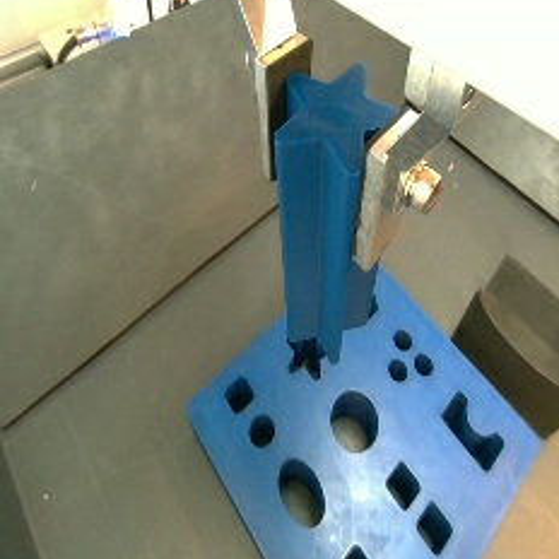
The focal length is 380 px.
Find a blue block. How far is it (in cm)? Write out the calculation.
Pixel: (444, 456)
Endpoints: (261, 550), (467, 361)
Apparent size = √((467 - 261)² + (550 - 361)²) = 280 px
Actual size ≈ 22.7 cm
Distance from the camera = focal length · actual size / apparent size = 380 · 22.7 / 280 = 30.8 cm
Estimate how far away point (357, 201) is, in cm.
11.9
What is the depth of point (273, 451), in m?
0.32
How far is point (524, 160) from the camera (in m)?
0.56
